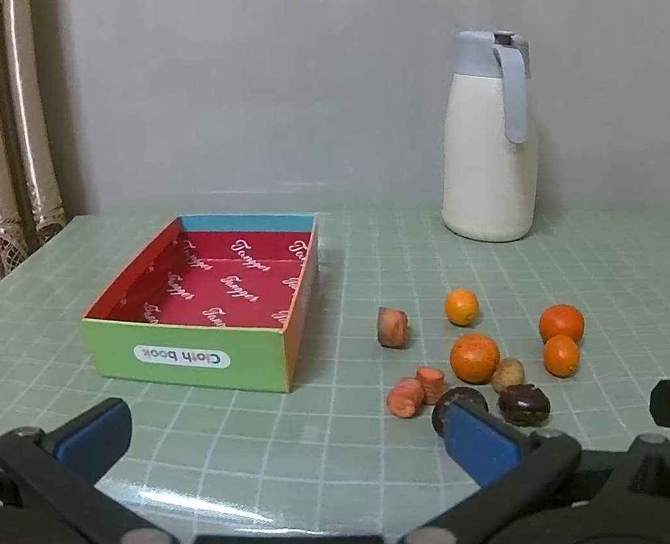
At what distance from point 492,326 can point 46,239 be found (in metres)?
0.705

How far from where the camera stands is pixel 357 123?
69.9cm

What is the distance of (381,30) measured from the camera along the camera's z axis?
2.085 feet

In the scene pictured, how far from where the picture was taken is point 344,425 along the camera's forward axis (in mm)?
321

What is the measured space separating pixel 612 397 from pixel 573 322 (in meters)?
0.074

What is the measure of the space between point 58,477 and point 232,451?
0.240 meters

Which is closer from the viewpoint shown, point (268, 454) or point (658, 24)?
point (268, 454)

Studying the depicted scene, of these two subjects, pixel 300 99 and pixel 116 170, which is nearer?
pixel 300 99

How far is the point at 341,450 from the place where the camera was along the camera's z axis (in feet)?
0.981

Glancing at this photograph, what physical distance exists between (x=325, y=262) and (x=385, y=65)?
31.8cm

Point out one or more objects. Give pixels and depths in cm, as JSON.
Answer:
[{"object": "biggest orange", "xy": [474, 358], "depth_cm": 34.7}, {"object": "colourful open box", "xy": [206, 303], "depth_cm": 47.2}]

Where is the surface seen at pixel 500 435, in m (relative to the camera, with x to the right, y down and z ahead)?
(0.041, 0.039, 0.107)

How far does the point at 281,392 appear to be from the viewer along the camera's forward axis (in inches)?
13.91

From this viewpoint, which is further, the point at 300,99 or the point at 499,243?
the point at 300,99

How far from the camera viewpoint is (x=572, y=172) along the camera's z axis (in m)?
0.692

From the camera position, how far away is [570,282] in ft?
1.635

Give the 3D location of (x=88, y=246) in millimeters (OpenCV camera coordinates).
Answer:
(-350, -39, 625)

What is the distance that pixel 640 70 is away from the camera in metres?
0.607
